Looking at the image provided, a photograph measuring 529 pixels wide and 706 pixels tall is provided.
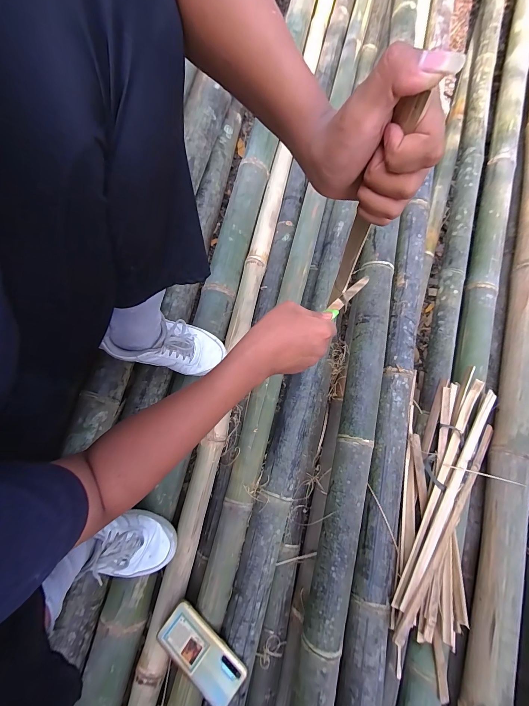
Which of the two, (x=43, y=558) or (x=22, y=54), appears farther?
(x=43, y=558)

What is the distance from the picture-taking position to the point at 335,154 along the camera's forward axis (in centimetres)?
21.0

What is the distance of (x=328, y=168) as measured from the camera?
22.2cm

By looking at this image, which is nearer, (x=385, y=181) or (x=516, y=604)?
(x=385, y=181)

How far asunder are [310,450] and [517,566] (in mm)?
488

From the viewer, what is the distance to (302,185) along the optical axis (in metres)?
0.84

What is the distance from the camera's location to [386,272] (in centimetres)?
66.1

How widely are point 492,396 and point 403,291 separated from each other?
1.078ft

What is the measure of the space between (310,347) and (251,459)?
352 millimetres

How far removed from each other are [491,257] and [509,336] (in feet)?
0.79

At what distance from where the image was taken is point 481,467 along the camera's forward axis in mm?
674

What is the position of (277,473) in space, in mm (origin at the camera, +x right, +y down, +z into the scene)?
(26, 242, 575)

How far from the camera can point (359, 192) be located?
0.777ft

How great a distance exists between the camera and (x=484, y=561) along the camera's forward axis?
24.39 inches

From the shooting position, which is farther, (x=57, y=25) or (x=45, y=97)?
(x=45, y=97)

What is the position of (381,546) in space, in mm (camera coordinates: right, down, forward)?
(235, 388, 570)

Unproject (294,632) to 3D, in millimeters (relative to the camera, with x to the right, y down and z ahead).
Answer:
(61, 565, 571)

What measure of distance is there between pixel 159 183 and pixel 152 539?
0.57 meters

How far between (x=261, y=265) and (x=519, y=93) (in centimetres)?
114.1

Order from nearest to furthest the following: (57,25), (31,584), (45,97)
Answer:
(57,25), (45,97), (31,584)

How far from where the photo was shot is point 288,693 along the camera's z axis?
1.719 feet

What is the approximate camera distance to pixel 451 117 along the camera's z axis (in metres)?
1.02

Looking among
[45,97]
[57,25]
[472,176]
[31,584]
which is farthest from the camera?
[472,176]
